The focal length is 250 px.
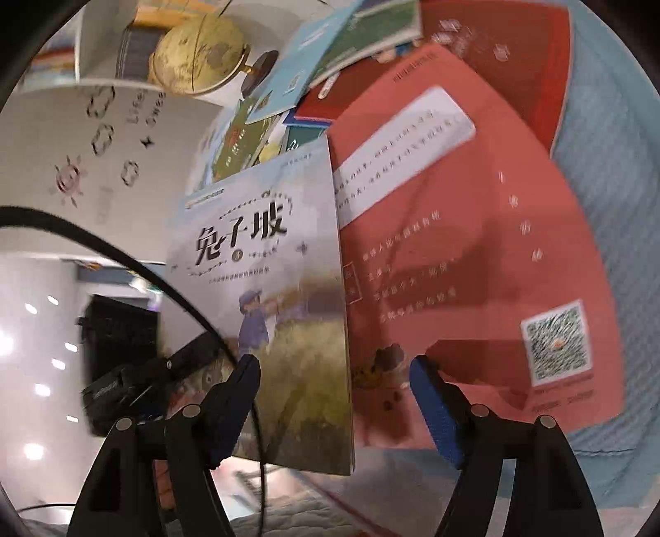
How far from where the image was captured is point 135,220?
126.3cm

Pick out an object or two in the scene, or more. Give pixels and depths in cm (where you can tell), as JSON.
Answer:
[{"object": "red book", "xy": [466, 248], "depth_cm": 10.6}, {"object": "pale book", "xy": [268, 298], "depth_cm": 16.3}, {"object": "globe", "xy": [198, 54]}]

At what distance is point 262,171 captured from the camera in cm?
19.2

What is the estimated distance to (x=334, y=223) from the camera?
6.07 inches

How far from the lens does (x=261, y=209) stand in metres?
0.181

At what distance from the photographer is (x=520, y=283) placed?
87mm

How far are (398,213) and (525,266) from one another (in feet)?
0.241

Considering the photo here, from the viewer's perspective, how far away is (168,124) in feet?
4.113

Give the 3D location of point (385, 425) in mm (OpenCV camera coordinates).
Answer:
(31, 79, 136)

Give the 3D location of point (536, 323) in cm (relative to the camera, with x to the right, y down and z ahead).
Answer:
(8.6, 1.3, 8.1)

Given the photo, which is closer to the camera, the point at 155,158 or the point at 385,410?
the point at 385,410

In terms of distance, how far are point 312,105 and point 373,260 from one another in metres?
0.177

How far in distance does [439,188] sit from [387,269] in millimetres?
53

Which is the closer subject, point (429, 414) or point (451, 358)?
point (429, 414)

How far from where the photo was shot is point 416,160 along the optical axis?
0.122 metres

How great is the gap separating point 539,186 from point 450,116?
0.206 feet

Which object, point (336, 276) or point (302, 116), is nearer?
point (336, 276)

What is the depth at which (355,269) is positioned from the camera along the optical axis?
15.5 centimetres
